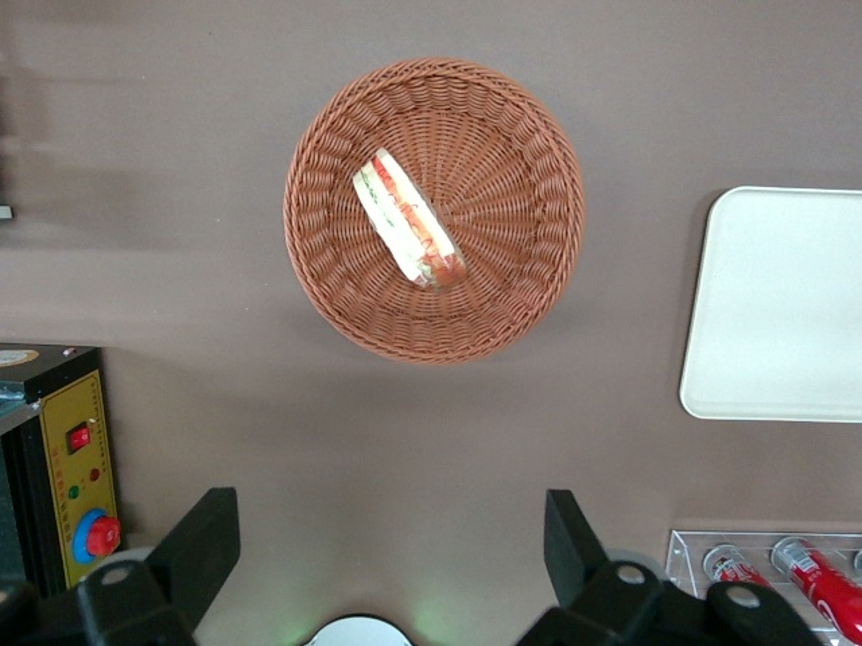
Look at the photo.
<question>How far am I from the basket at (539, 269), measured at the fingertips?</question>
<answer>16.4 inches</answer>
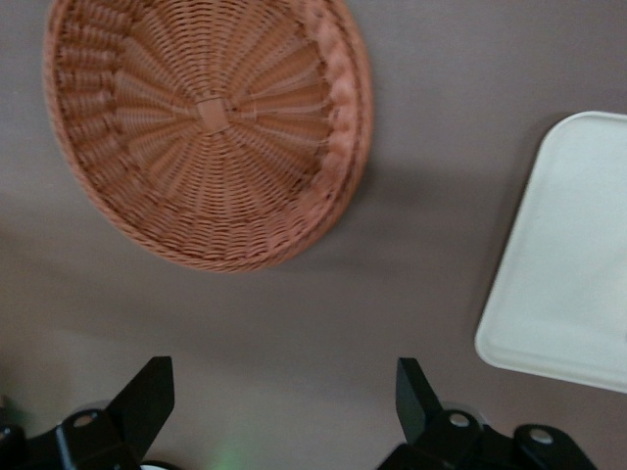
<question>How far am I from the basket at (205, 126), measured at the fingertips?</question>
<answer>10.9 inches</answer>
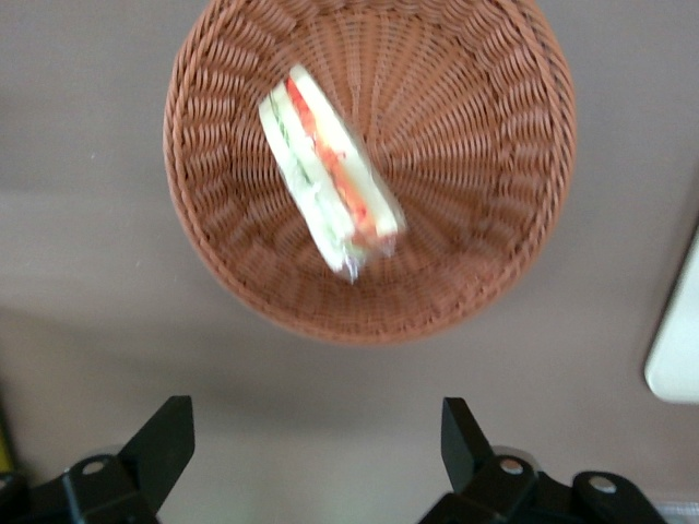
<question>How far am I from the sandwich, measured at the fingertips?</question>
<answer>5.9 inches</answer>
